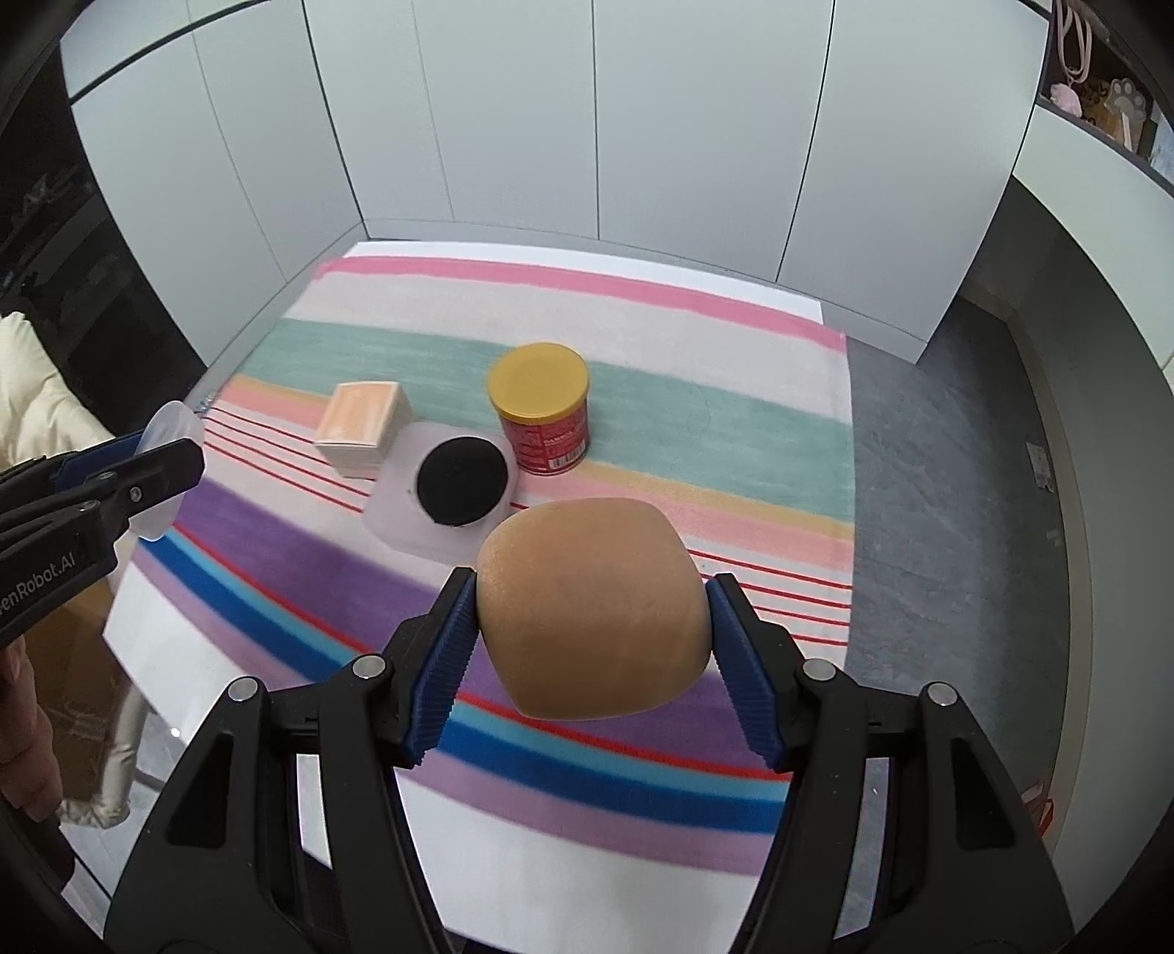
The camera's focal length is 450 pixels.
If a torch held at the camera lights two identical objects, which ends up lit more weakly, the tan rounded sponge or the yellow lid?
the yellow lid

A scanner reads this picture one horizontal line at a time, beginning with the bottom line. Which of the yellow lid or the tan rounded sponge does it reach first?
the tan rounded sponge

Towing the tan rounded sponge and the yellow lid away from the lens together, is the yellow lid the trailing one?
no

